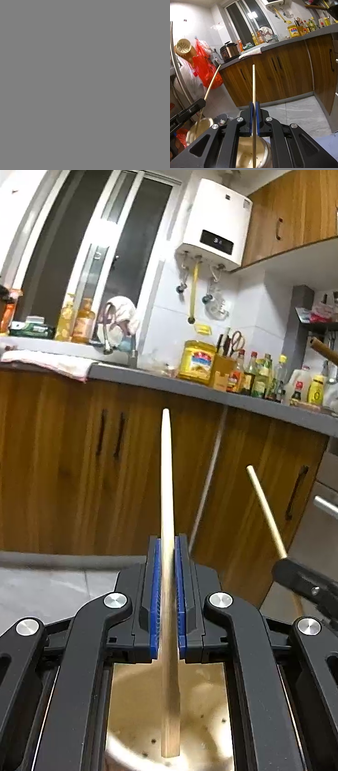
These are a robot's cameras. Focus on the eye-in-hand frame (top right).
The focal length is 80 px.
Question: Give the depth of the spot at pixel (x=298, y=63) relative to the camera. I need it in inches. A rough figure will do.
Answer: 30 in

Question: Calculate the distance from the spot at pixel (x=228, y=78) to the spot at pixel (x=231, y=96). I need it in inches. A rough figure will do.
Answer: 12 in

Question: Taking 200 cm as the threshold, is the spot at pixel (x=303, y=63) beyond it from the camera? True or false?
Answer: false

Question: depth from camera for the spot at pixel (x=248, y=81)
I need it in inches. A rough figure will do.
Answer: 40 in

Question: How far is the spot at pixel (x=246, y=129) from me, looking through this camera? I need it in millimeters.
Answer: 66 mm

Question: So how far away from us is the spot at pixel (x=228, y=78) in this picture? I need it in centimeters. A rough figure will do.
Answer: 108 cm

